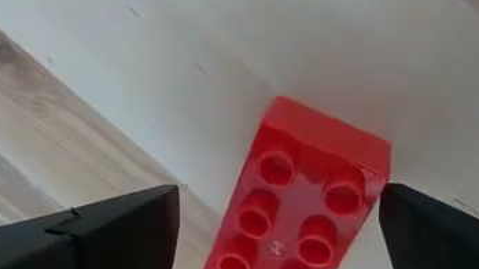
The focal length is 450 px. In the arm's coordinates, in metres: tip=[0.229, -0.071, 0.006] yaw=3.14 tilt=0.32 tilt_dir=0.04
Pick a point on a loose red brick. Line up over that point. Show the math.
Loose red brick: at (294, 225)
Where the gripper would land: (277, 205)
Gap right in the picture ≈ 0.005 m
Gap up in the picture ≈ -0.003 m
Picture right, in the arm's axes = (cos(yaw), sin(yaw)) = (cos(3.14), sin(3.14)) = (-1.000, 0.002)
Picture up, in the arm's axes = (-sin(yaw), cos(yaw)) = (-0.002, -1.000)
Move = gap right × picture right + gap up × picture up = 0.005 × (-1.000, 0.002) + (-0.003) × (-0.002, -1.000) = (-0.005, 0.003) m
Goal = tip + move = (0.229, -0.071) + (-0.005, 0.003) = (0.224, -0.068) m
Length of the move = √((-0.005)² + 0.003²) = 0.006 m
Lined up already (within 0.02 m)? 0.006 < 0.02, so yes
